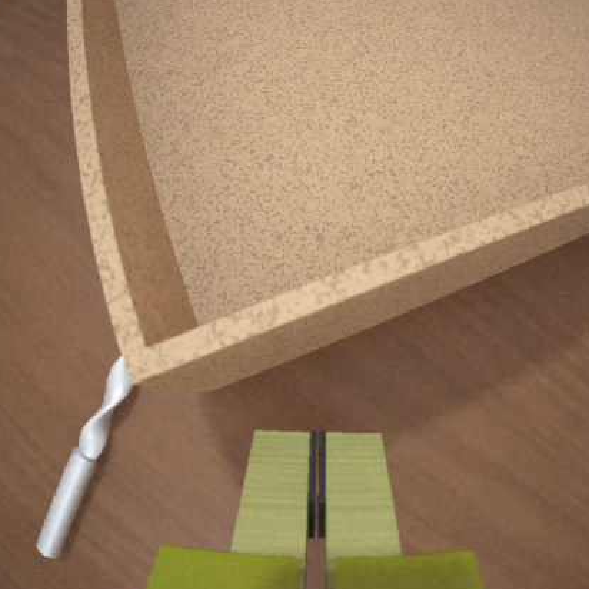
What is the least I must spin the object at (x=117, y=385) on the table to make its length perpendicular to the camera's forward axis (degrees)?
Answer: roughly 62 degrees
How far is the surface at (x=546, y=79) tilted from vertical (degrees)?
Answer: roughly 90 degrees
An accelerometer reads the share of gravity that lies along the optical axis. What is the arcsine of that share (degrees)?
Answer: roughly 76 degrees
